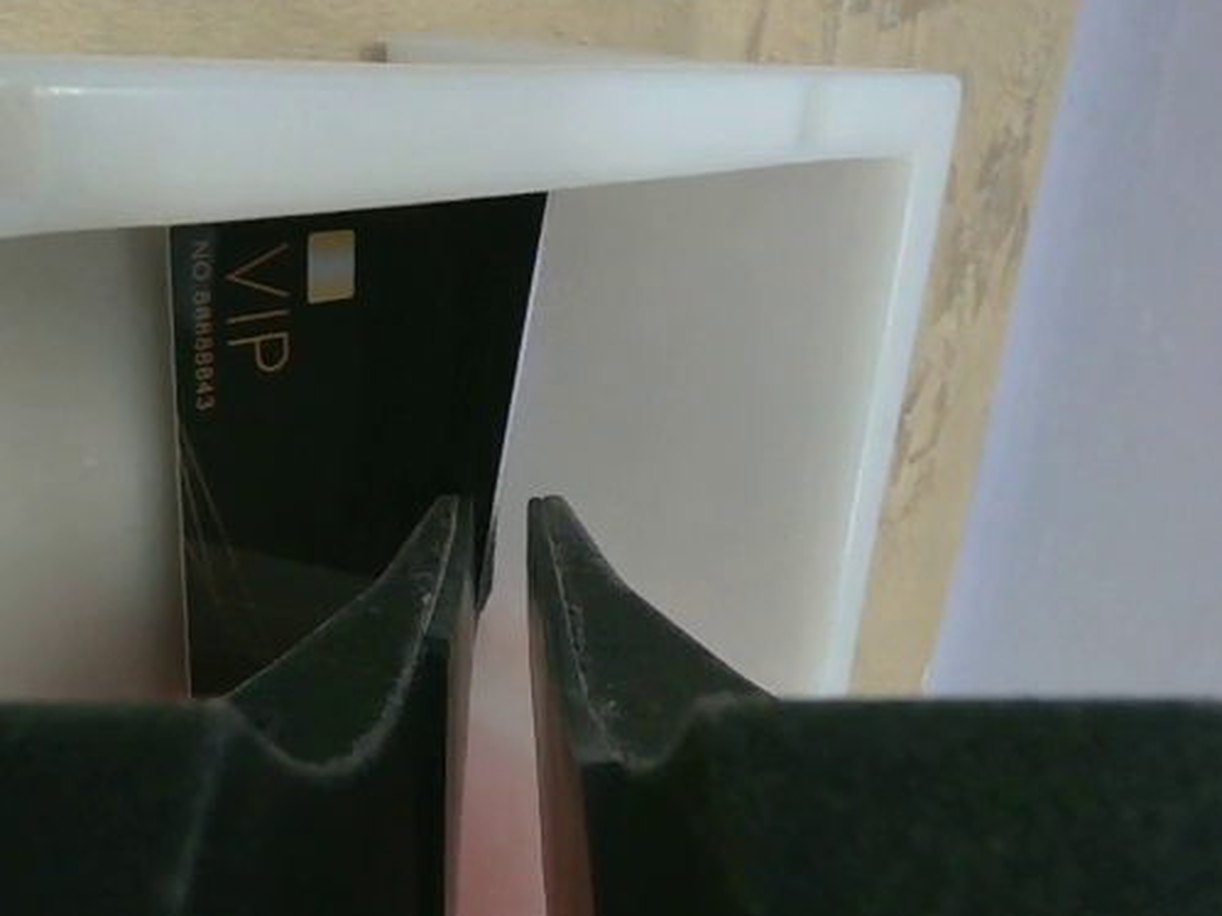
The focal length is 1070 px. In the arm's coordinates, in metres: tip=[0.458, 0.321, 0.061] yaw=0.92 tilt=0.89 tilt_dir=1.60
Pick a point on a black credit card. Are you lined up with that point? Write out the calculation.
Black credit card: at (348, 312)
Spot straight below the gripper: (353, 440)
Error right in the picture ≈ -0.001 m
Error up in the picture ≈ 0.022 m
Picture right, in the arm's axes = (cos(yaw), sin(yaw)) = (cos(0.92), sin(0.92)) = (0.606, 0.796)
Picture up, in the arm's axes = (-sin(yaw), cos(yaw)) = (-0.796, 0.606)
Move = error right × picture right + error up × picture up = -0.001 × (0.606, 0.796) + 0.022 × (-0.796, 0.606) = (-0.018, 0.013) m
Target = tip + move = (0.458, 0.321) + (-0.018, 0.013) = (0.440, 0.334) m
Distance to move = √((-0.018)² + 0.013²) = 0.022 m
Lined up (within 0.02 m)? 0.022 ≥ 0.02, so no
